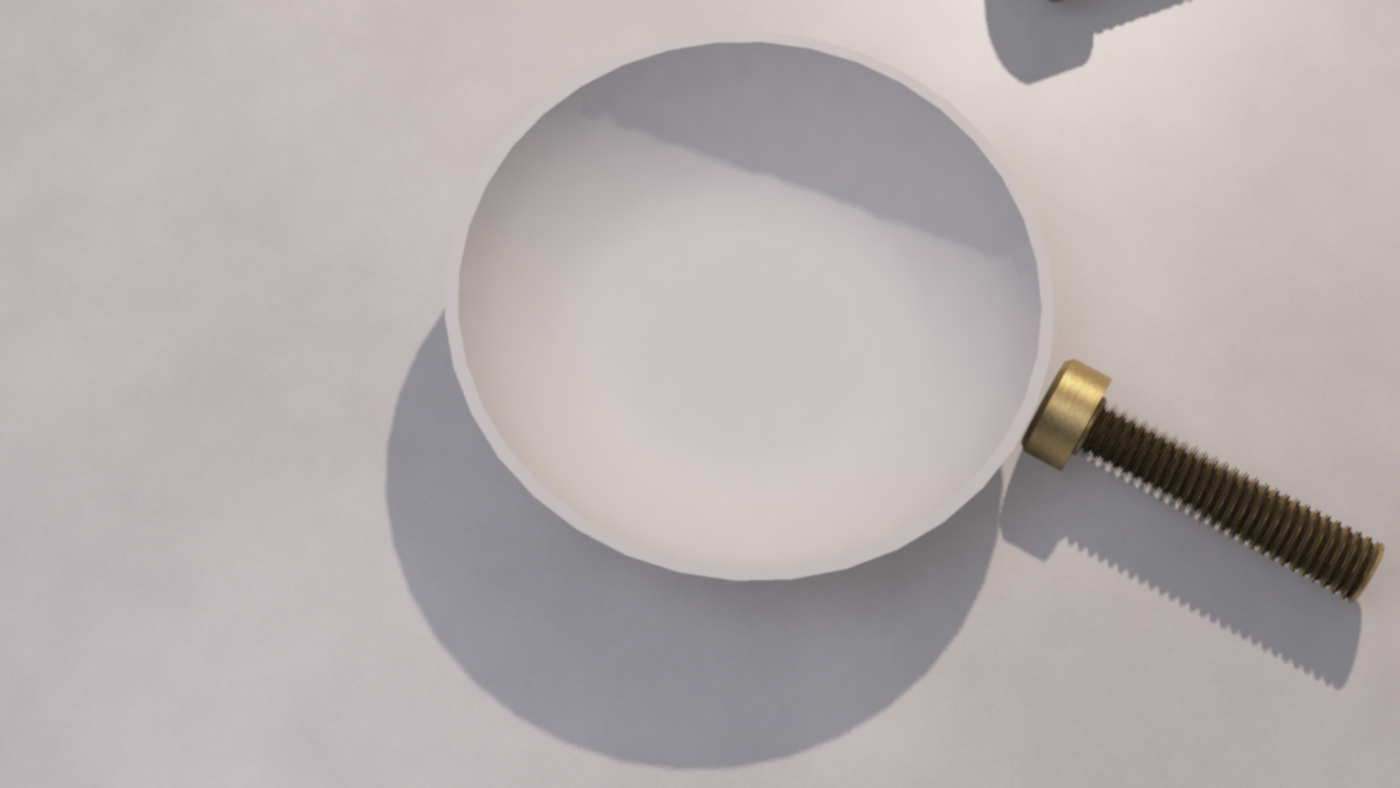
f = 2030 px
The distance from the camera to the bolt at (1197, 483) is 0.46 m.
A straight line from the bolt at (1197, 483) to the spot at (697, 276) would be 0.13 m long.
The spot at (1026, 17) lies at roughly 0.53 m from the camera.
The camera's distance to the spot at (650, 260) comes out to 0.50 m.
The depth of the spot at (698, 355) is 0.49 m.
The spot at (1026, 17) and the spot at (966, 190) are 0.07 m apart.
